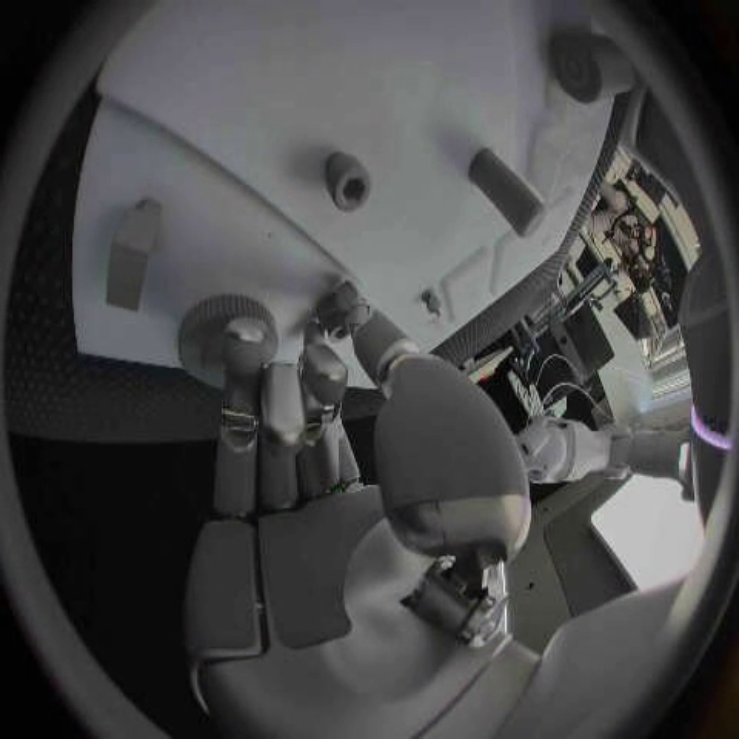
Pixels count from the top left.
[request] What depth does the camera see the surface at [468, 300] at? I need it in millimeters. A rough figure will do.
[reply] It's about 226 millimetres away.
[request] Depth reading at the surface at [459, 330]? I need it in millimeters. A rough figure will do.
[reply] The depth is 335 millimetres.
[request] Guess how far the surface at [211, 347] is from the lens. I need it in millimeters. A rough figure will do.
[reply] Approximately 97 millimetres.
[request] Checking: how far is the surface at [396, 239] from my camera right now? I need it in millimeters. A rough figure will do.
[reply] It's roughly 102 millimetres from the lens.
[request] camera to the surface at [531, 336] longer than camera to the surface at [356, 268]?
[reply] Yep
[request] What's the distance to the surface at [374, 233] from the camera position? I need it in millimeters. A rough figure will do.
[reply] Estimated at 91 millimetres.
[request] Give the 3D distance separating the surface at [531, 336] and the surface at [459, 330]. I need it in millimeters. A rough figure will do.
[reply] It's about 994 millimetres.
